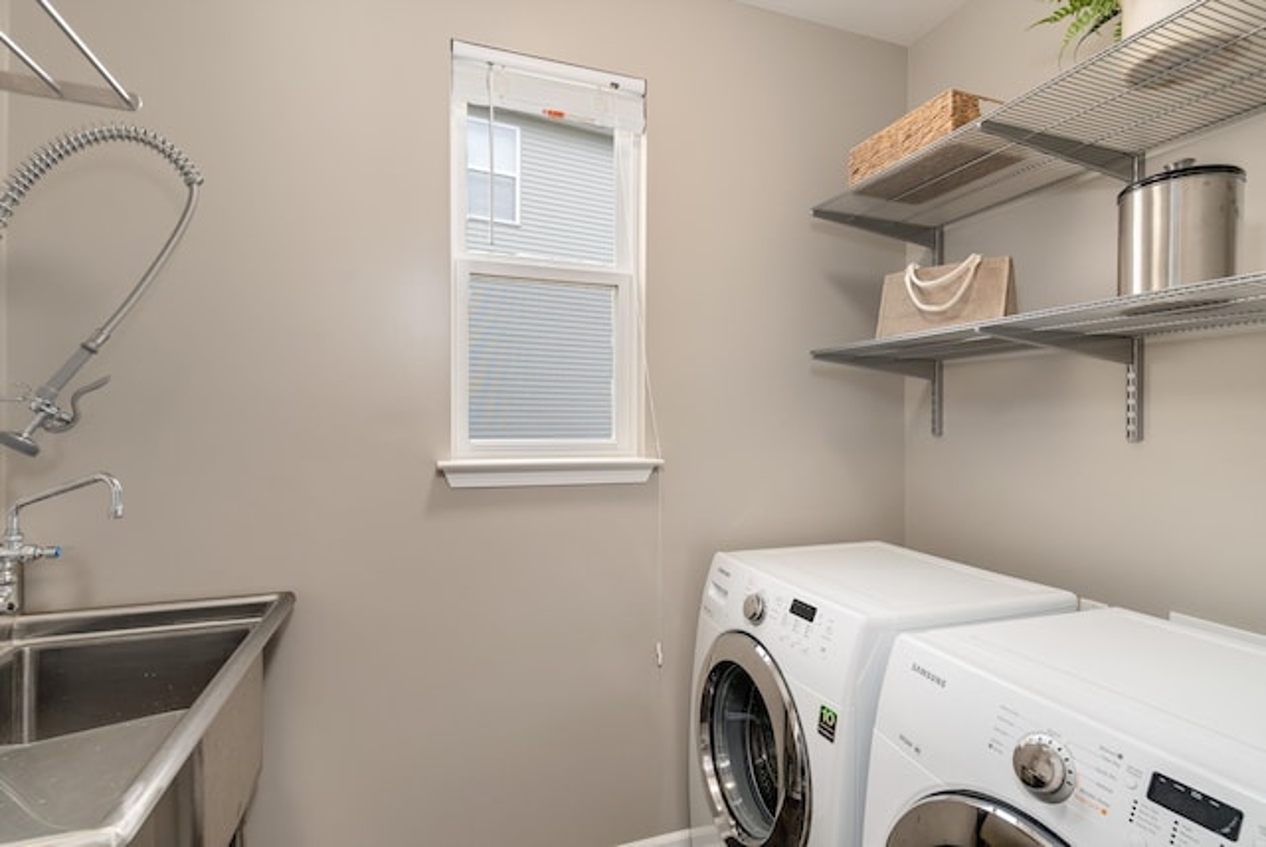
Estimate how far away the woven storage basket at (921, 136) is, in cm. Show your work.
Edges: (849, 183), (997, 100)
Real span: about 43.8 cm
Apparent span = sqrt((997 - 849)^2 + (183 - 100)^2) = 170 px
Focal length: about 600 px
Depth = focal length * real span / apparent span = 600 * 43.8 / 170 = 154.6 cm
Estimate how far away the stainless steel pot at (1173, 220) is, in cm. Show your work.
Edges: (1184, 160), (1184, 286)
Real span: about 23.2 cm
Apparent span = 286 - 160 = 126 px
Depth = focal length * real span / apparent span = 600 * 23.2 / 126 = 110.5 cm
